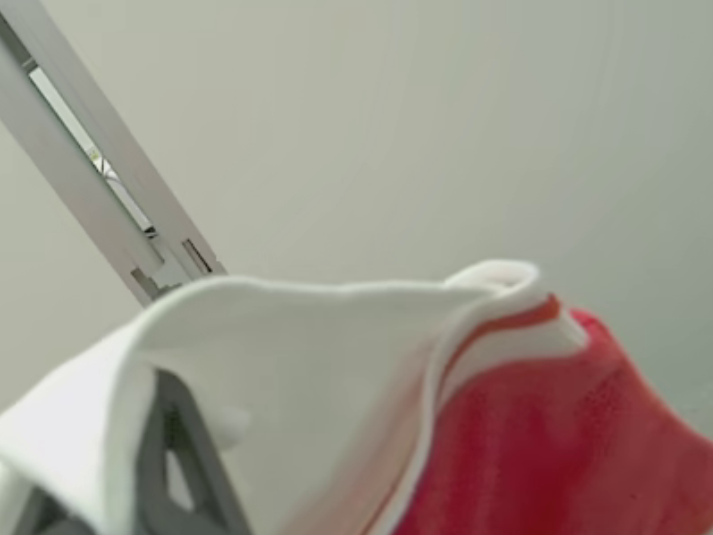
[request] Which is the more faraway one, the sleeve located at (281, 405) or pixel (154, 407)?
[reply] the sleeve located at (281, 405)
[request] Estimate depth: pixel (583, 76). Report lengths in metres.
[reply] 0.680 m
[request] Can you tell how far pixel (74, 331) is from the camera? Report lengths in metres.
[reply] 0.741 m
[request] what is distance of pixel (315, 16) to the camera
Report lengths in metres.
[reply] 0.658 m
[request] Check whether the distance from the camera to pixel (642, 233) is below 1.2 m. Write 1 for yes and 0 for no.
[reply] 1
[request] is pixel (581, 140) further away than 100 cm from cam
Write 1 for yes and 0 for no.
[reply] 0
